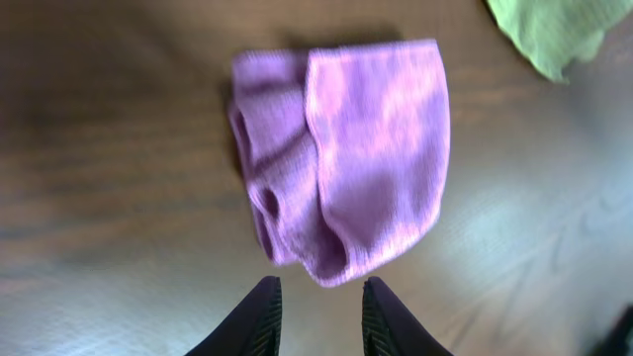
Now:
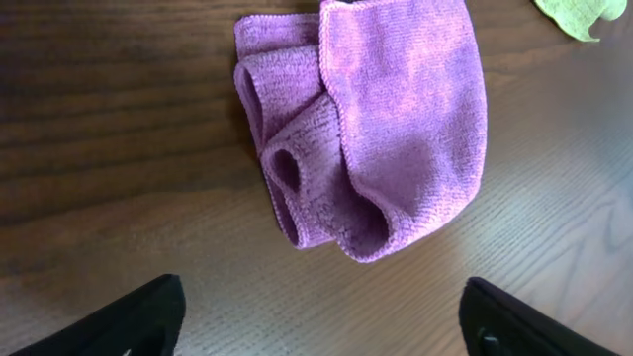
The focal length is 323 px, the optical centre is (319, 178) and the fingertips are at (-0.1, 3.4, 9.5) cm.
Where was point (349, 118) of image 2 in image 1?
[327, 156]
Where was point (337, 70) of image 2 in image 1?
[321, 113]
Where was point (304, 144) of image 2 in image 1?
[285, 184]
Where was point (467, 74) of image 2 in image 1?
[436, 120]
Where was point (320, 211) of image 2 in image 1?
[295, 239]
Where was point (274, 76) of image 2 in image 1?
[264, 119]
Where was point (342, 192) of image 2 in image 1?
[315, 221]
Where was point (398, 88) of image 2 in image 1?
[373, 130]
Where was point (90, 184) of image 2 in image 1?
[99, 201]
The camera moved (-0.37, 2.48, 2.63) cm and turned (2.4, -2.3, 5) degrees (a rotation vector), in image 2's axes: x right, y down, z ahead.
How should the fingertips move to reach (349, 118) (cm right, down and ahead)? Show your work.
Same point in image 1: (327, 156)
Lens distortion: small
Without the rotation = (327, 156) rotated by (-2.4, 2.3, -5) degrees = (339, 168)
Disparity in y = 168 − 118 = 50 px
Pixels from centre = 168 − 178 = -10 px
Depth = (focal length × move down − pixels from centre × move ahead) / disparity = (323 × 2.48 − (-10) × 2.63) / 50 = (801.04 − (-26.3)) / 50 = 827.34 / 50 = 16.5 cm
Right of the camera = (x − centre x) × depth / focal length = (349 − 319) × 16.5 / 323 = 1.5 cm
Down from the camera = (y − centre y) × depth / focal length = (118 − 178) × 16.5 / 323 = -3.1 cm
From the fingertips = (right, down, depth) − fingertips = (1.5, -3.1, 16.5) − (-0.1, 3.4, 9.5) = (1.6, -6.5, 7.0) cm
Is that point where the fingertips would close? no
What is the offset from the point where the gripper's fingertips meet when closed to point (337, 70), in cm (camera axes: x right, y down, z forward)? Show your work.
Same point in image 1: (321, 113)
Lens distortion: small
Without the rotation = (321, 113) rotated by (-2.4, 2.3, -5) degrees = (329, 126)
Disparity in y = 126 − 70 = 56 px
Pixels from centre = 126 − 178 = -52 px
Depth = (focal length × move down − pixels from centre × move ahead) / disparity = (323 × 2.48 − (-52) × 2.63) / 56 = (801.04 − (-136.76)) / 56 = 937.8 / 56 = 16.7 cm
Right of the camera = (x − centre x) × depth / focal length = (337 − 319) × 16.7 / 323 = 0.9 cm
Down from the camera = (y − centre y) × depth / focal length = (70 − 178) × 16.7 / 323 = -5.6 cm
From the fingertips = (right, down, depth) − fingertips = (0.9, -5.6, 16.7) − (-0.1, 3.4, 9.5) = (1.0, -9.0, 7.2) cm
Is that point where the fingertips would close? no
